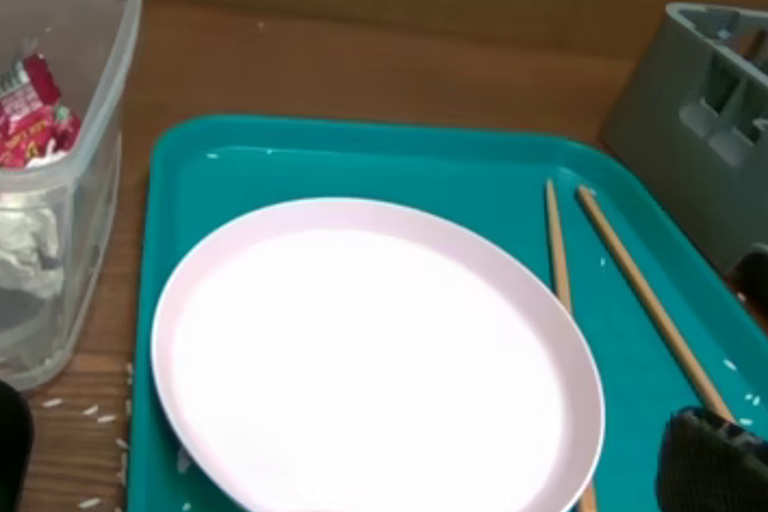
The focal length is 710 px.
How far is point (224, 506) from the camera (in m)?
0.246
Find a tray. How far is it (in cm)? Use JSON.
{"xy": [239, 163], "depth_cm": 41.5}
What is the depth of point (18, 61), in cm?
34.6
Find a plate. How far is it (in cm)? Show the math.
Location: (378, 387)
Endpoints: (152, 357), (600, 390)
Size in the image = √((600 - 152)² + (390 - 357)²) = 449 px
True size ≈ 18.3 cm
Depth = focal length × true size / size in the image = 710 × 18.3 / 449 = 28.9 cm
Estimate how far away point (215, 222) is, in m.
0.368
